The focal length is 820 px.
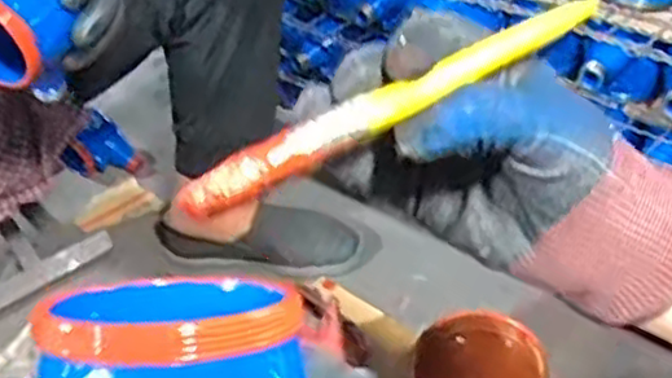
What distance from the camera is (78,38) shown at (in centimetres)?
63.3

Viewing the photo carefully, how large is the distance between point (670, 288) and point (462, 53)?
0.123m

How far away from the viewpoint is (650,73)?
804 millimetres

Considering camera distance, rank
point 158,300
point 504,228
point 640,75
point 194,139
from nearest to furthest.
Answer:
point 158,300
point 504,228
point 640,75
point 194,139

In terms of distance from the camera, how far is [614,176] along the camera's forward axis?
0.308 meters

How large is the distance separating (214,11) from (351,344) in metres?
0.467

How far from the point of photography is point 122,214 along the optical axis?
4.061 ft

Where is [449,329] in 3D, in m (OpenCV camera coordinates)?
(0.084, 0.103, 0.601)

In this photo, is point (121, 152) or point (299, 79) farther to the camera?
point (121, 152)

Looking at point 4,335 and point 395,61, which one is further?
point 4,335

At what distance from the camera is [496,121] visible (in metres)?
0.291

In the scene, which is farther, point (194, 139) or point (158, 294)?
point (194, 139)

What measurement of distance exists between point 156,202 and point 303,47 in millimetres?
362

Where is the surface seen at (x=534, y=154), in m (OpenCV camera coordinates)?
(0.073, -0.013, 0.299)

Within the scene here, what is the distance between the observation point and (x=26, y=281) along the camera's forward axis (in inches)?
43.05

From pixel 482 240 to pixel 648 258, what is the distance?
6.6 cm

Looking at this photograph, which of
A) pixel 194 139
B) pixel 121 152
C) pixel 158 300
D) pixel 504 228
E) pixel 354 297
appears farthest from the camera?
pixel 121 152

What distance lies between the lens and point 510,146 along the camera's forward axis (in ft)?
0.982

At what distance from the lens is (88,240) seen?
1151 mm

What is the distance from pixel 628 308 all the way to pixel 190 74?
718 mm

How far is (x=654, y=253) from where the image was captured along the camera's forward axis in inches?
12.38

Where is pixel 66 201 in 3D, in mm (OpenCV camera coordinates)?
(-399, 18, 1260)

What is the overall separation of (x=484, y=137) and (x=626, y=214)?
0.223 feet
